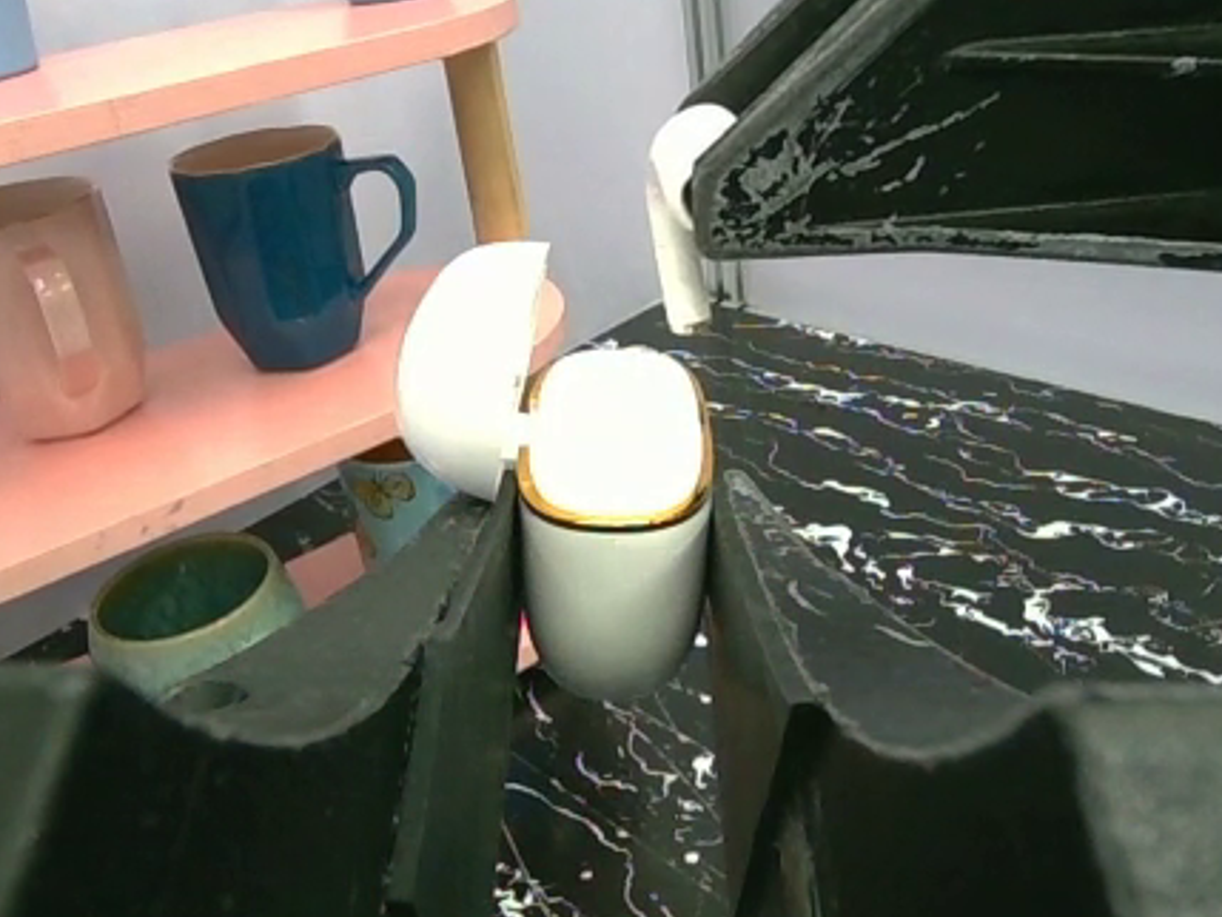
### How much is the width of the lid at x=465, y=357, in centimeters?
1.4 cm

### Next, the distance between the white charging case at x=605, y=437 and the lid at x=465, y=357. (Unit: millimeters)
19 mm

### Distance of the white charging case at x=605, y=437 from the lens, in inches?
5.0 in

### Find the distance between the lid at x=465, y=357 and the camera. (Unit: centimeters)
12.2 cm

